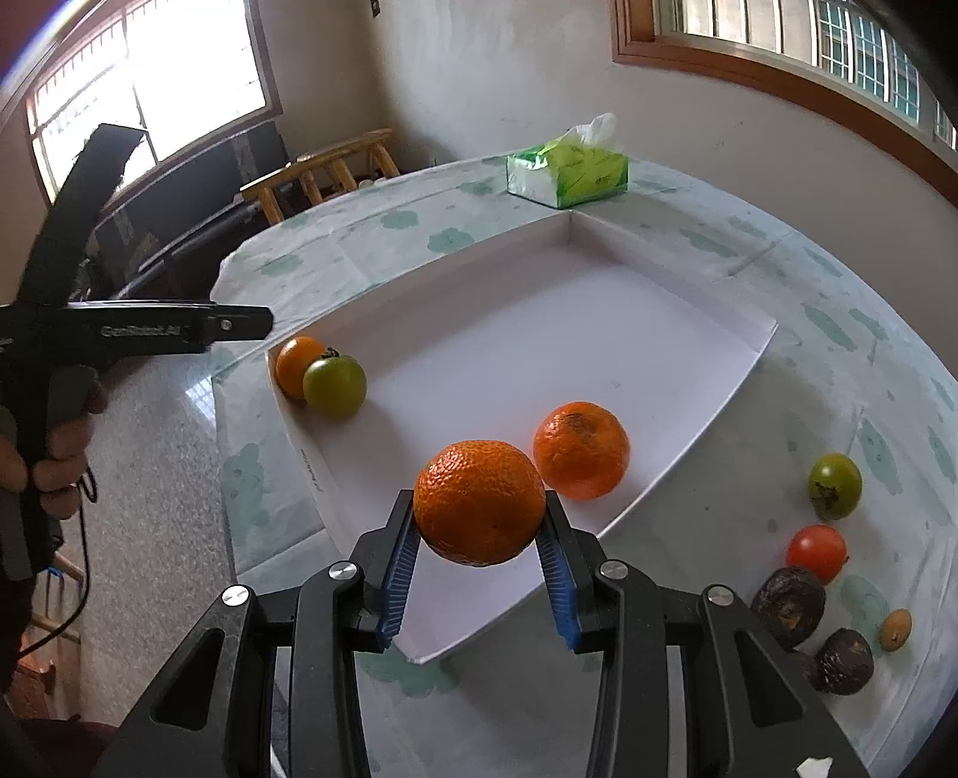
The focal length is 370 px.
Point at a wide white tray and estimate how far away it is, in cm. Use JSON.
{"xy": [560, 309], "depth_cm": 24.7}
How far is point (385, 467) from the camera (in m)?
0.184
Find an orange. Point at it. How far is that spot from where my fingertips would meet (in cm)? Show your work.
Where the fingertips would meet: at (479, 508), depth ≈ 12.9 cm
Orange: at (480, 492), depth ≈ 9.8 cm
Ahead = object depth - fingertip depth = 9.8 - 12.9 = -3.1 cm
Right of the fingertips ≈ 0.0 cm
Down from the fingertips ≈ -1.3 cm
Distance = √(ahead² + right² + down²) = √((-3.1)² + 0.0² + (-1.3)²) = 3.4 cm
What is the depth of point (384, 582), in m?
0.073
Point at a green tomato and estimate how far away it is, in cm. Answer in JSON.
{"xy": [334, 382], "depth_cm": 18.5}
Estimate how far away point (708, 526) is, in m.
0.146
